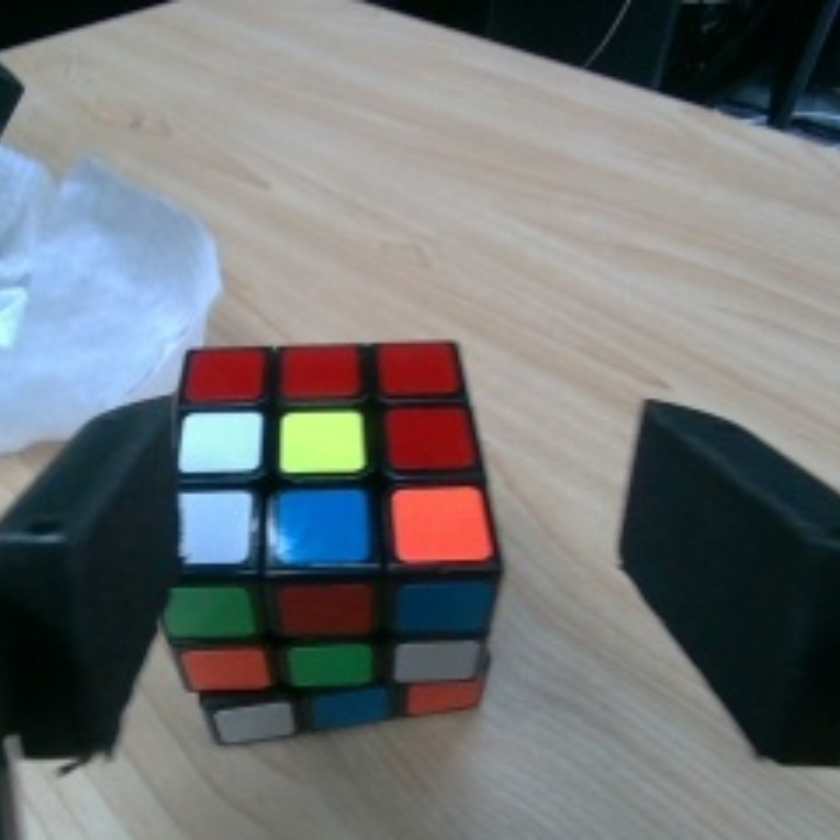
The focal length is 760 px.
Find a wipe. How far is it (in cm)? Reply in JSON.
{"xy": [26, 323], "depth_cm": 19.8}
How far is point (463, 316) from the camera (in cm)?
25.0
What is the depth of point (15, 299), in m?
0.199
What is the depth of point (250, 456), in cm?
12.8
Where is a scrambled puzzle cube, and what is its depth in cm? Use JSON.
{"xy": [330, 600], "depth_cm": 12.4}
